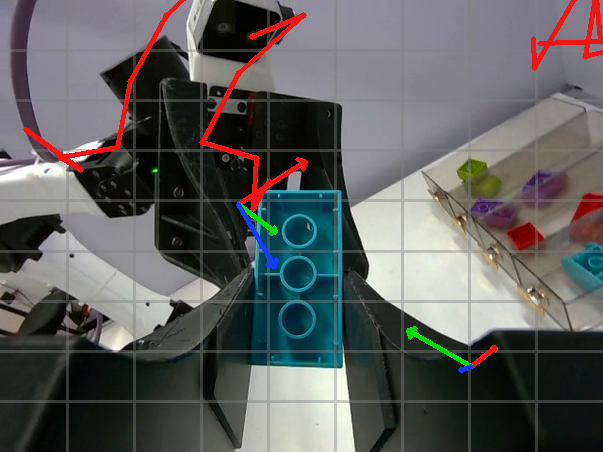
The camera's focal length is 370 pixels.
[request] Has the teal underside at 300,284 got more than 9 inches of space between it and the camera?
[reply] No.
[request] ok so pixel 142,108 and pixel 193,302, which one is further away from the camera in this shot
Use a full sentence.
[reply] Between pixel 142,108 and pixel 193,302, the one lying at greater depth is pixel 193,302.
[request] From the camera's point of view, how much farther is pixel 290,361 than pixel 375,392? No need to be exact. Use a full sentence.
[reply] The difference in camera distance, pixel 290,361 minus pixel 375,392, is 2 inches.
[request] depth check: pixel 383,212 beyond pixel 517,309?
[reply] Yes.
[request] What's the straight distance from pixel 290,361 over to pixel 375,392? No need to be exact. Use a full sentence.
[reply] Pixel 290,361 and pixel 375,392 sit about 2 inches from each other.
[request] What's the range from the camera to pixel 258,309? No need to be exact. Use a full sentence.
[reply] The camera sees pixel 258,309 at a depth of 5 inches.
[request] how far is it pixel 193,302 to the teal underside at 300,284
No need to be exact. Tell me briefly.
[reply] Straight-line distance, pixel 193,302 to the teal underside at 300,284: 29 inches.
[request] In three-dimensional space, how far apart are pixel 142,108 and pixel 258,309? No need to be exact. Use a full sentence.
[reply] Between pixel 142,108 and pixel 258,309, the distance is 8 inches.
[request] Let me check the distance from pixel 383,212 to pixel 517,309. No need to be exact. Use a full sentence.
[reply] A straight line from pixel 383,212 to pixel 517,309 would be 12 inches long.
